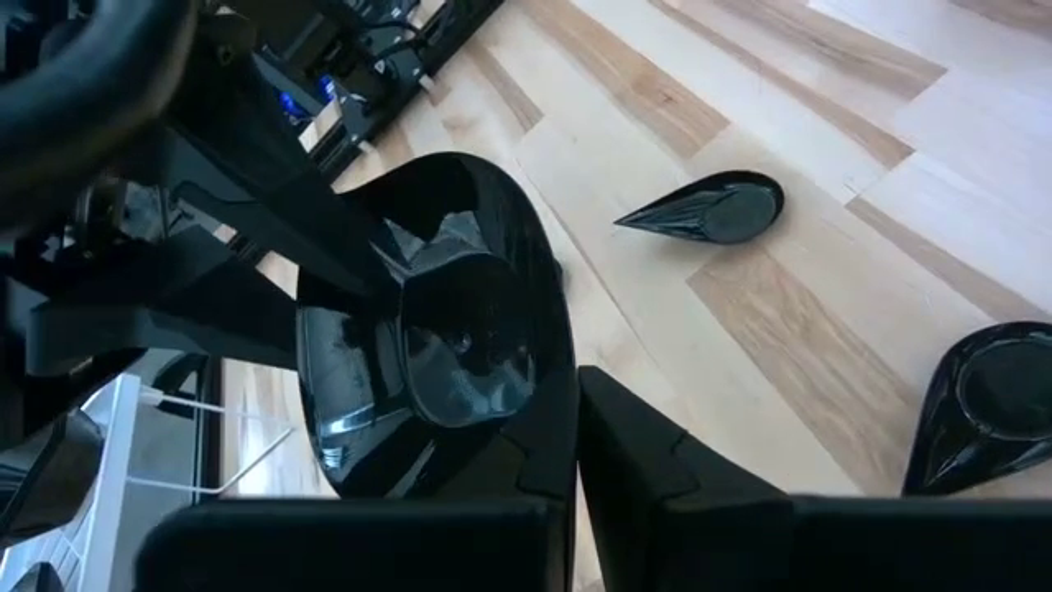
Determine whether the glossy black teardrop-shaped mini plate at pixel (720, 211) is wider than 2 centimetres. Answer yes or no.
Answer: Yes
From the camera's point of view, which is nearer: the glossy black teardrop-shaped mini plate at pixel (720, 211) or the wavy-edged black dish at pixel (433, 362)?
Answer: The wavy-edged black dish
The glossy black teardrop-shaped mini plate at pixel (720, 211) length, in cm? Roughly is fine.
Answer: Roughly 8 centimetres
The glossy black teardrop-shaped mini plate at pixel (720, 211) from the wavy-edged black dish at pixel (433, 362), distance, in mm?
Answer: Roughly 241 millimetres
